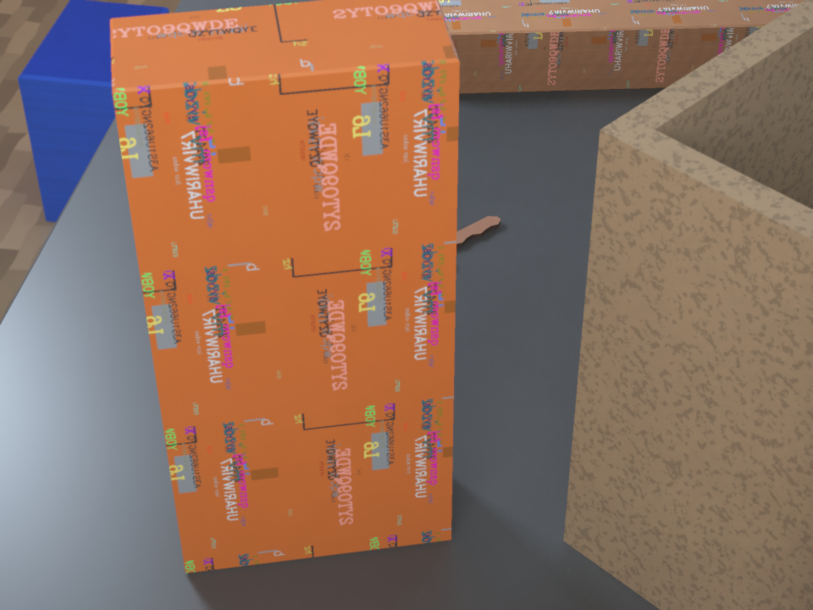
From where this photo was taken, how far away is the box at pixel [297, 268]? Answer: 45.3 cm
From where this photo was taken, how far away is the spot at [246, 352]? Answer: 47.0 cm
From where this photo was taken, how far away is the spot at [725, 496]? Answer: 46.6 cm
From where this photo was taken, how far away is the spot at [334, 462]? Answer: 50.7 cm
